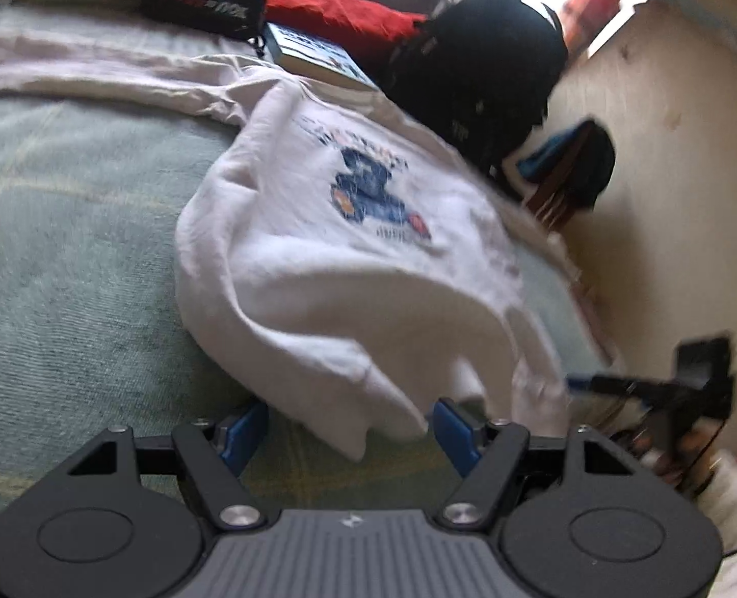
estimated 3D distance, the white sweatshirt at pixel 336,276 to point 370,382 = 51 mm
depth reading for the green bedspread at pixel 50,256 = 121 mm
line length the green bedspread at pixel 50,256 to the book at pixel 314,57 = 575 mm
